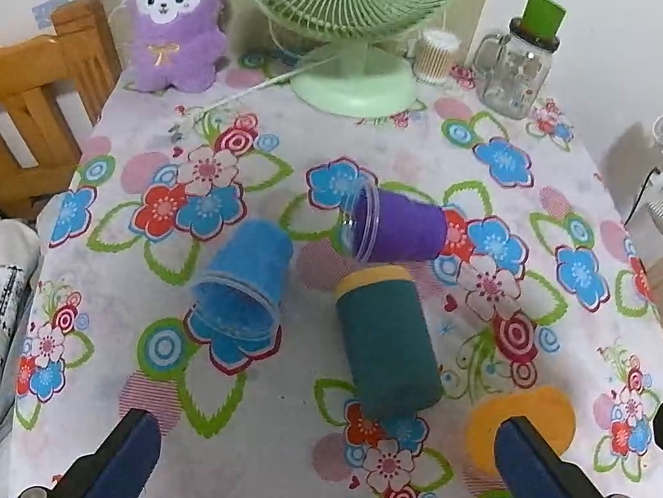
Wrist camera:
Which way, left or right, would the blue cup at (x=231, y=302) travel in the picture if someone kicked it straight away from the purple cup at (x=384, y=226)?
Answer:
left
Would shifting the blue cup at (x=231, y=302) to the right, in the camera's view, reduce its clearance from the purple cup at (x=384, y=226)?
Answer:
yes
